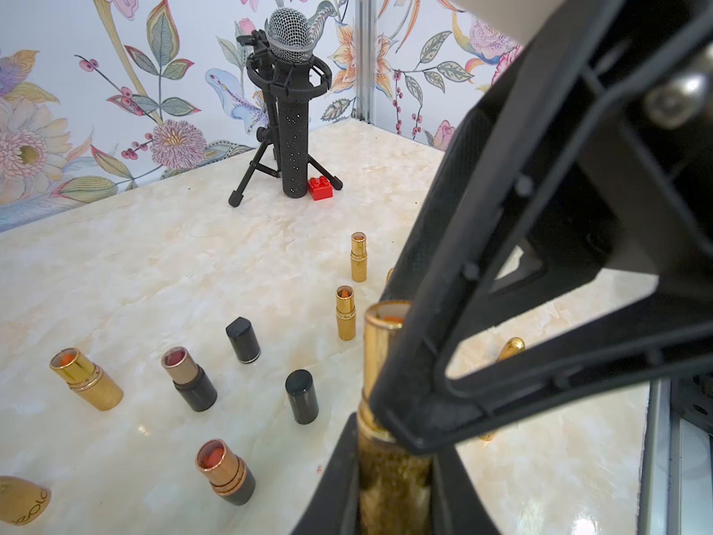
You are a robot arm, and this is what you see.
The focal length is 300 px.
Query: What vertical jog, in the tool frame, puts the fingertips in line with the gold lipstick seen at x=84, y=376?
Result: It's 8.4 cm down.
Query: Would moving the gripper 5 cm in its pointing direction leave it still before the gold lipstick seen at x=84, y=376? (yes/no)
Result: Yes.
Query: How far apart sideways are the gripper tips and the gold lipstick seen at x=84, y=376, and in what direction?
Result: Estimate: 23.2 cm left.
